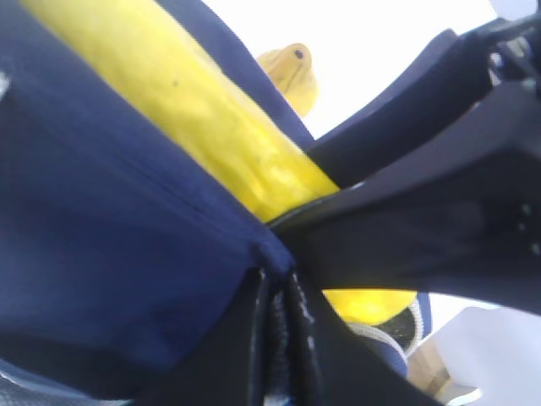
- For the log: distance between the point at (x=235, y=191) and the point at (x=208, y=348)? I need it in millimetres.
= 46
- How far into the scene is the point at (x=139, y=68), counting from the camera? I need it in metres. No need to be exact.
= 0.11
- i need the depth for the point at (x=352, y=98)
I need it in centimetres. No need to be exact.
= 43
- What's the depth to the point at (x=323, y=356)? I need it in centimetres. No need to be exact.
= 8
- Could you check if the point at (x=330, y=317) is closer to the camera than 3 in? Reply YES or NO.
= NO
